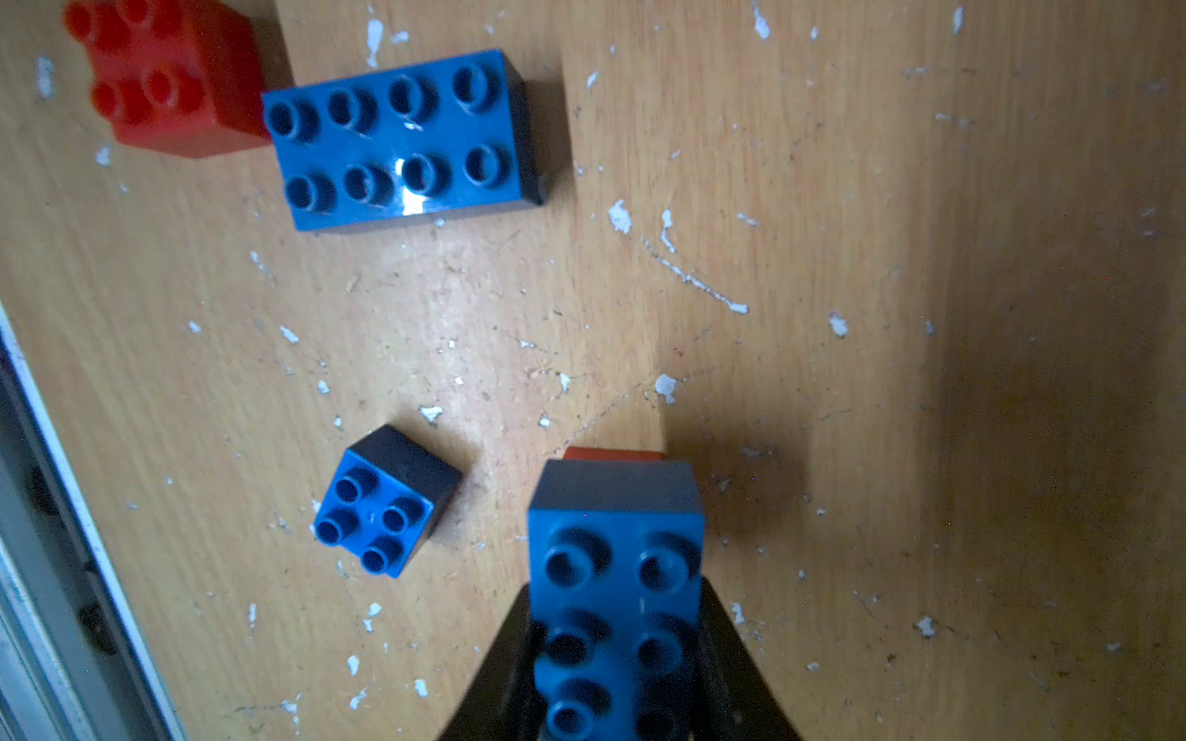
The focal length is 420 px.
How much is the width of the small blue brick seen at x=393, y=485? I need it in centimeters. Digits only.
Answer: 3.2
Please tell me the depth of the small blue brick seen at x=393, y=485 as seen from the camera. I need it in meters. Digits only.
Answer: 0.126
